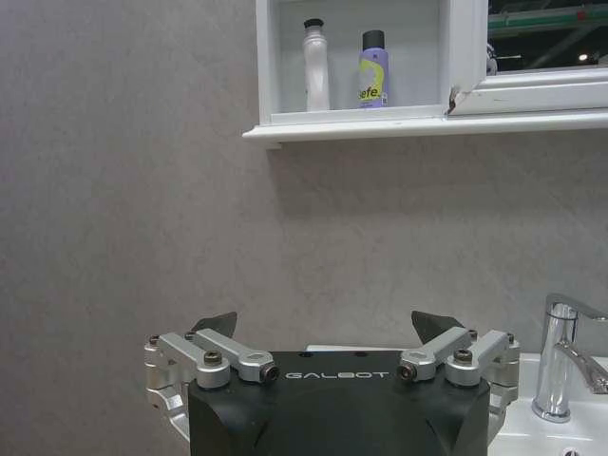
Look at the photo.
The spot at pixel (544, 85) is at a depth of 480 millimeters.
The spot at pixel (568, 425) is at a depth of 549 millimeters.
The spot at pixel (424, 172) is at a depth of 616 millimeters.
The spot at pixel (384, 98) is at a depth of 542 millimeters.
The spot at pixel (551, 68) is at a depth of 505 millimeters.
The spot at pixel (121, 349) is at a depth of 736 millimeters.
